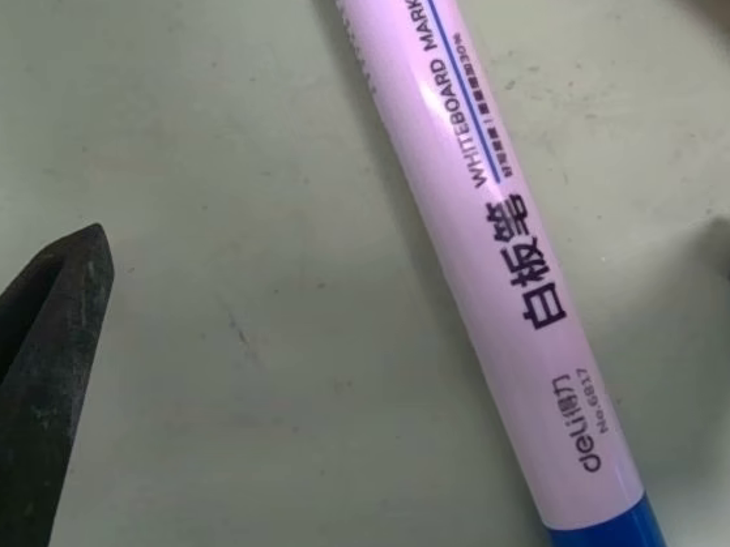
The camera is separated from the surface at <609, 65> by 5 in.
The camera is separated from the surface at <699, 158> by 5 in.
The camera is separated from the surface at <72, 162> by 5 in.
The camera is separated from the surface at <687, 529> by 5 in.
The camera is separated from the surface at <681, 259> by 5 in.
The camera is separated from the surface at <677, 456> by 5 in.
